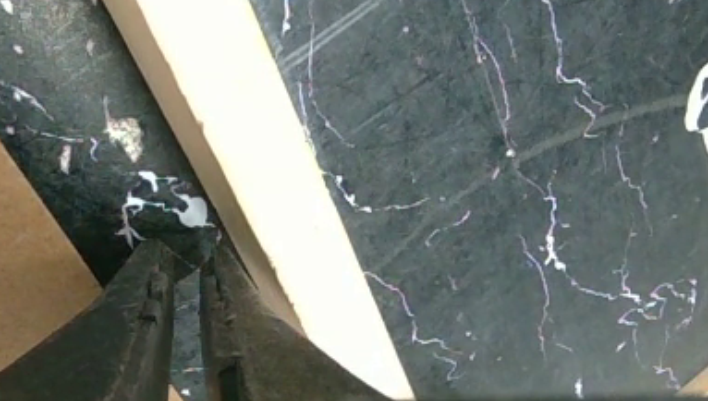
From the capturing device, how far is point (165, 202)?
0.142 meters

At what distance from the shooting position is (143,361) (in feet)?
0.314

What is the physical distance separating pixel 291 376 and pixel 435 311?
0.121 meters

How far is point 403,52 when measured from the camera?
0.160 meters

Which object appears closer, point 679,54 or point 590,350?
point 679,54

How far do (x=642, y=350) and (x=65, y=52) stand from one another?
0.217 metres

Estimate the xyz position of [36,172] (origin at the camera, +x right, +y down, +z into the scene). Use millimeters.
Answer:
(-52, -4, 124)

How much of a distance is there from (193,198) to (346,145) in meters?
0.034

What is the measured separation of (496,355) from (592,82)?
0.077m

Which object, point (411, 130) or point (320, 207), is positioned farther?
point (411, 130)

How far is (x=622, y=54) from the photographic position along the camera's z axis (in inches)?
7.90

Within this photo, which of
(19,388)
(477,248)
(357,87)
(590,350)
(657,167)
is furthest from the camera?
(590,350)

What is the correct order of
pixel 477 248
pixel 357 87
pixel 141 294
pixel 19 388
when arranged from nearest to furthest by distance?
pixel 19 388
pixel 141 294
pixel 357 87
pixel 477 248

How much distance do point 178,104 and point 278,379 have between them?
54mm

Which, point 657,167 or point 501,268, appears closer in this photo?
point 501,268

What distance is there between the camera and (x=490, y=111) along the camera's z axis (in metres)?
0.182

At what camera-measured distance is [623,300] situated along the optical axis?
254 mm

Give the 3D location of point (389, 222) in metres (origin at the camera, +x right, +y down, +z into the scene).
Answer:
(0.007, 0.005, 0.180)

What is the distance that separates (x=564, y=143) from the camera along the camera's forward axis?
7.99 inches

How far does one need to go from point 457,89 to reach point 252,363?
100 mm

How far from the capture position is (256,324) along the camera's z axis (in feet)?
0.333

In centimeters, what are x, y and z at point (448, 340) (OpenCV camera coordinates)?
(2.3, 3.5, 21.2)

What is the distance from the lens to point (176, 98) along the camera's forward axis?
0.397 ft
